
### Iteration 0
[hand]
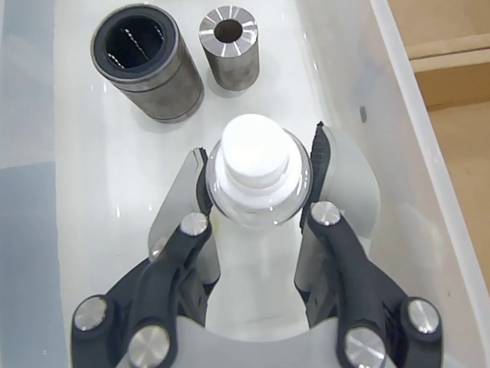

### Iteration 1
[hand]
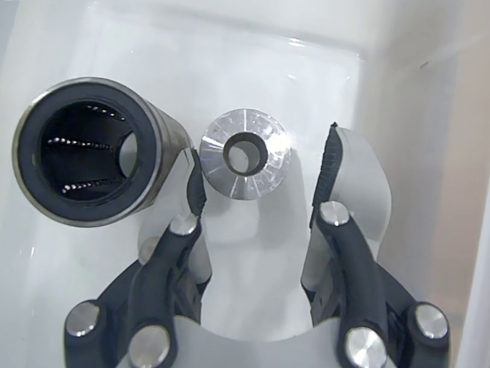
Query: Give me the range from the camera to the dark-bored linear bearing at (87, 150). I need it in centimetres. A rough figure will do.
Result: 13
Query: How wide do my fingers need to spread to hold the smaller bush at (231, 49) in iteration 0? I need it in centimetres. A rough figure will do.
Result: 3
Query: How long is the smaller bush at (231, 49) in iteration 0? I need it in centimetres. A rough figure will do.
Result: 6
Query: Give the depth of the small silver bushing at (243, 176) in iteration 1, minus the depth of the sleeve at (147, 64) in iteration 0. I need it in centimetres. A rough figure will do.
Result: -4
